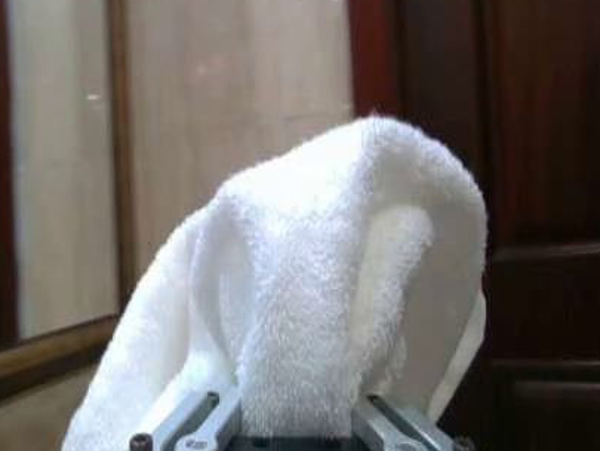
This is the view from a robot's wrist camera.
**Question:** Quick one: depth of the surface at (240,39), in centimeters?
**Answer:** 89.9 centimeters

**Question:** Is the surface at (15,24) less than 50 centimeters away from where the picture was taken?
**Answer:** no

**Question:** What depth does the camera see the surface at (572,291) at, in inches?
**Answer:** 32.1 inches

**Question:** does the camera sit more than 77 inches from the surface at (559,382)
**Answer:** no

